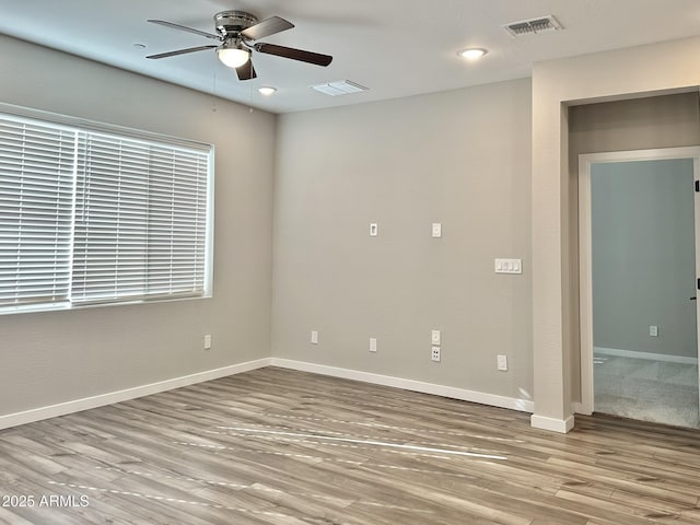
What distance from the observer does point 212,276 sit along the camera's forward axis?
5.29 meters

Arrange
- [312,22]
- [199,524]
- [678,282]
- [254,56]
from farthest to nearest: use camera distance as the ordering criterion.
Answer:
[678,282] > [254,56] > [312,22] > [199,524]

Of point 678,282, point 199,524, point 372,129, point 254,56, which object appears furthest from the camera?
point 678,282

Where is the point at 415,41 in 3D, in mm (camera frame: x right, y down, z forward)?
(451, -1536, 3645)

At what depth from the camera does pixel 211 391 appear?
486 cm

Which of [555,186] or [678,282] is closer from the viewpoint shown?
[555,186]

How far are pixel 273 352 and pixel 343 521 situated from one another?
11.7 feet

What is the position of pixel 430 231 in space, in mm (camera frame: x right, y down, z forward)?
(749, -290, 4895)

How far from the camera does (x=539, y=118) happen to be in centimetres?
398

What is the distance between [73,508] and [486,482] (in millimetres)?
2159

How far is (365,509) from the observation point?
2.63 metres

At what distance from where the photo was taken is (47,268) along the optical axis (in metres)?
3.98

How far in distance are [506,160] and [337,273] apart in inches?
80.7

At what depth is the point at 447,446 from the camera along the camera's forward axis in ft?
11.5

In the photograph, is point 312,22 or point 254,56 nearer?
point 312,22

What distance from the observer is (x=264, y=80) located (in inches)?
182

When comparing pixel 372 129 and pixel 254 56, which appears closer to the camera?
pixel 254 56

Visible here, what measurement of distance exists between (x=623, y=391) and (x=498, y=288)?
5.79ft

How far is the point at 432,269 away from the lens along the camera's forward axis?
4875 millimetres

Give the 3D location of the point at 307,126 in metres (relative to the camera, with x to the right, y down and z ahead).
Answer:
(-0.46, -1.48, 5.72)

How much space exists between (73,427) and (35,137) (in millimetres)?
2147

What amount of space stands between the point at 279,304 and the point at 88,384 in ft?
7.21

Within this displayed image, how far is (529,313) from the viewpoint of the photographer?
437cm
